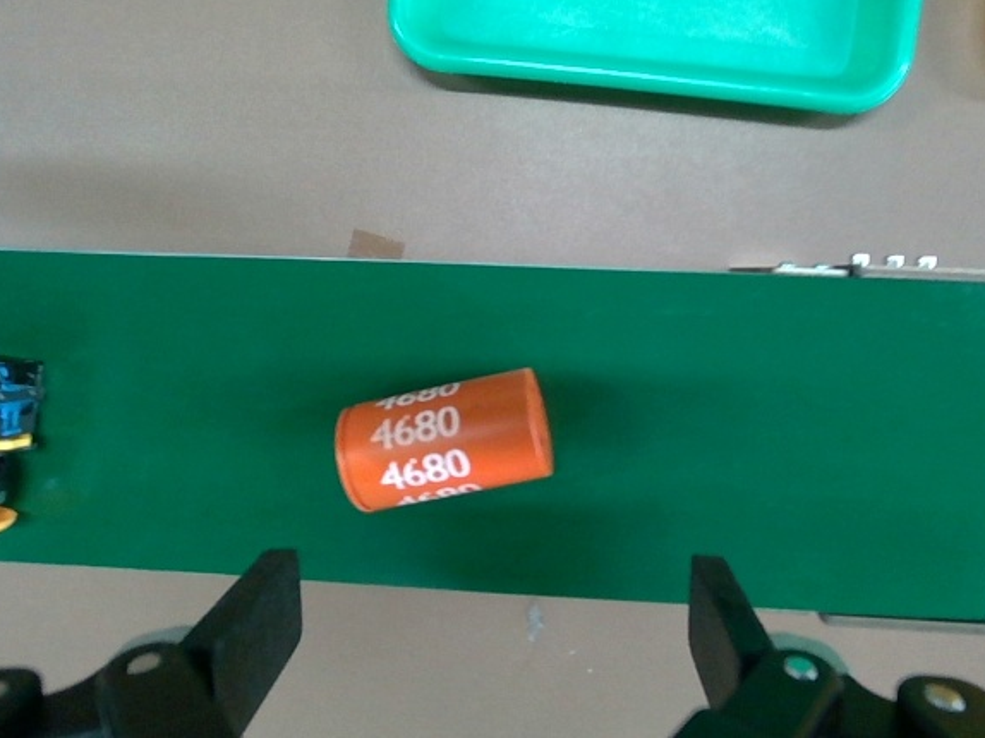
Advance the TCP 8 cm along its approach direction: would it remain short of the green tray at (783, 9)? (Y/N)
Y.

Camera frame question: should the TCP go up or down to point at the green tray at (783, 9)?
Up.

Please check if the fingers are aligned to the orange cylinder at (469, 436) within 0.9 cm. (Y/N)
N.

